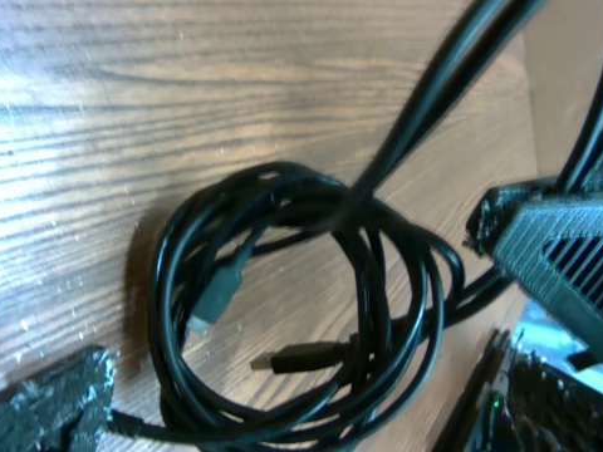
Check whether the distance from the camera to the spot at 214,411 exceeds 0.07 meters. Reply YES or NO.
YES
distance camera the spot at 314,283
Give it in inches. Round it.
10 inches
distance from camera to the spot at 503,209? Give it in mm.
108 millimeters
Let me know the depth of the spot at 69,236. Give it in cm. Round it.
15 centimeters
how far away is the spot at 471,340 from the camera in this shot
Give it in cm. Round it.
49 centimeters
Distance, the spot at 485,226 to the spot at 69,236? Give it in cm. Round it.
14 centimeters
